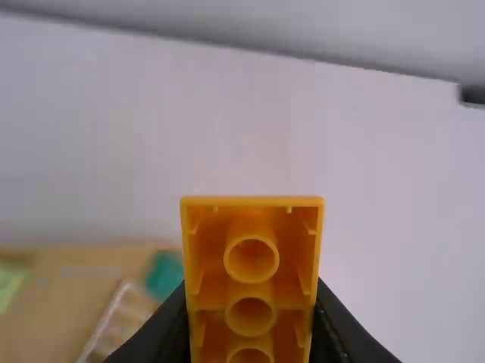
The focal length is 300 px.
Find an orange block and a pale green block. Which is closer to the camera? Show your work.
Orange block: pixel (251, 247), depth ≈ 7.2 cm
Pale green block: pixel (12, 276), depth ≈ 20.8 cm
Comparison: 7.2 < 20.8
Closer: orange block
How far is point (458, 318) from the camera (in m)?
0.324
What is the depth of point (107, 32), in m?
0.271
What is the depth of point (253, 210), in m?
0.070
